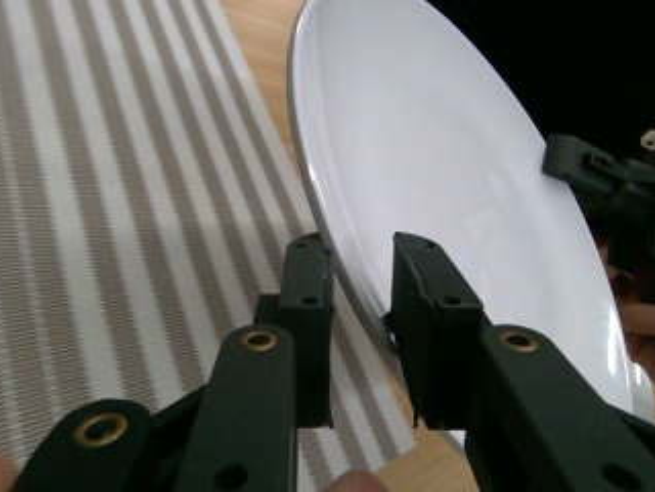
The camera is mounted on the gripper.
The front-to-back separation from pixel (125, 187) back to pixel (168, 109) is 43 mm.
From the viewpoint of this photo, pixel (134, 466) is 50 mm away.
The depth of pixel (514, 203) is 227 mm.
The z-distance from the camera to pixel (242, 271) is 234 mm.
